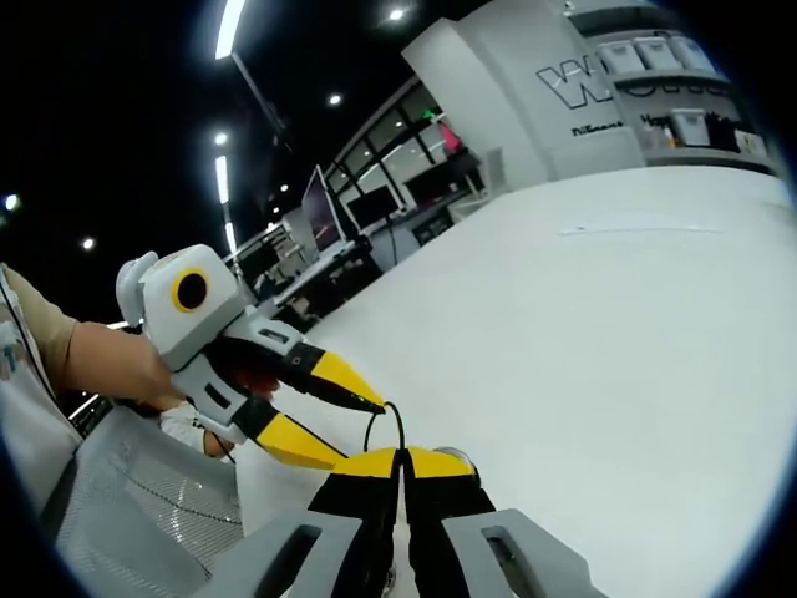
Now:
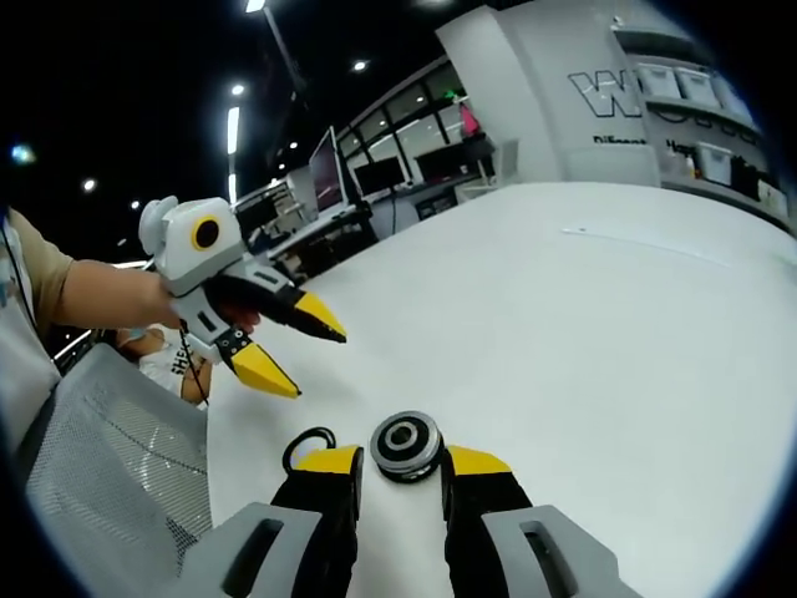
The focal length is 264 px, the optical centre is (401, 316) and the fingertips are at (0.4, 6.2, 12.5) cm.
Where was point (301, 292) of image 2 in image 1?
[318, 351]
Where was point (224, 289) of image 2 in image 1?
[230, 353]
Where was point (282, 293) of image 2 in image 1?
[294, 355]
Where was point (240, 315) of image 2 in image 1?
[256, 382]
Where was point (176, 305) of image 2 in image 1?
[176, 381]
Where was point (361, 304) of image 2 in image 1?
[374, 342]
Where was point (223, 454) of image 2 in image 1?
[258, 512]
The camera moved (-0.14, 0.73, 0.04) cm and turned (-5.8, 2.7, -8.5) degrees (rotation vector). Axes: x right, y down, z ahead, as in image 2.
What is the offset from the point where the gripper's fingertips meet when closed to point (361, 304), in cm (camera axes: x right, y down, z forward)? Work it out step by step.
In image 1: (374, 342)
Lens distortion: small
Corrected for the turn = (374, 342) rotated by (5.8, -2.7, 8.5) degrees = (360, 310)
Disparity in y = 310 - 304 = 6 px, too small to triangulate
Estimated depth: about 37.4 cm
Right of the camera = (x - centre x) * depth / focal length = (361 - 401) * 37.4 / 264 = -5.7 cm
Down from the camera = (y - centre y) * depth / focal length = (304 - 316) * 37.4 / 264 = -1.7 cm
From the fingertips = (right, down, depth) - fingertips = (-5.7, -1.7, 37.4) - (0.4, 6.2, 12.5) = (-6.1, -7.9, 24.9) cm
Would closing now pinch that exact spot? no
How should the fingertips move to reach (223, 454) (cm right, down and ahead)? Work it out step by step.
In image 1: (258, 512)
Lens distortion: too large to triangulate
Estimated depth: about 18.8 cm
Right of the camera: about -17.4 cm
Down from the camera: about 13.5 cm
From the fingertips = (right, down, depth) - fingertips = (-17.4, 13.5, 18.8) - (0.4, 6.2, 12.5) = (-17.8, 7.3, 6.3) cm
Would closing now pinch that exact spot? no
